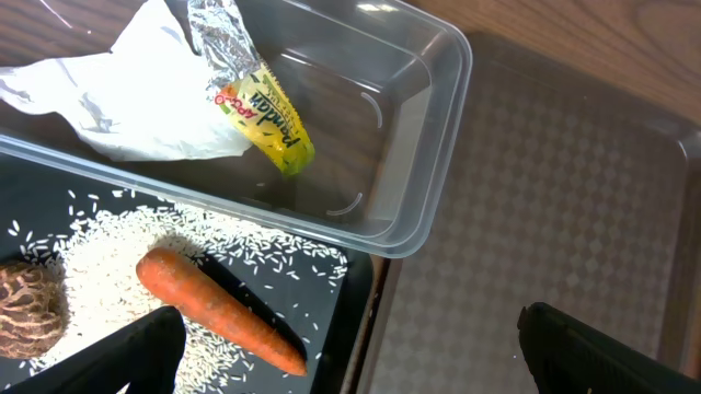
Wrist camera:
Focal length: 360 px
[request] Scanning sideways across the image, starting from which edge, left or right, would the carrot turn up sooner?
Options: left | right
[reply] left
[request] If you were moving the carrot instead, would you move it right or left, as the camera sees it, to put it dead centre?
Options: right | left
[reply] right
